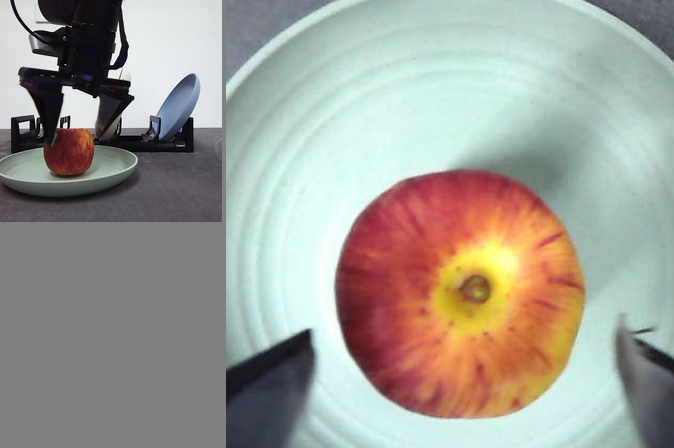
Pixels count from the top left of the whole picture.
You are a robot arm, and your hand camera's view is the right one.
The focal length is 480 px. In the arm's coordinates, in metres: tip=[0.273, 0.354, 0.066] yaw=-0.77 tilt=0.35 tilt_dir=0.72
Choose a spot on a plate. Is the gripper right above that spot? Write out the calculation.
Plate: at (281, 156)
Going straight down, the gripper lands at: (468, 342)
Gap right in the picture ≈ -0.064 m
Gap up in the picture ≈ 0.056 m
Picture right, in the arm's axes = (cos(yaw), sin(yaw)) = (cos(-0.77), sin(-0.77)) = (0.718, -0.696)
Picture up, in the arm's axes = (-sin(yaw), cos(yaw)) = (0.696, 0.718)
Move = gap right × picture right + gap up × picture up = -0.064 × (0.718, -0.696) + 0.056 × (0.696, 0.718) = (-0.007, 0.085) m
Target = tip + move = (0.273, 0.354) + (-0.007, 0.085) = (0.266, 0.439) m
Distance to move = √((-0.007)² + 0.085²) = 0.085 m
Lined up (within 0.02 m)? 0.085 ≥ 0.02, so no
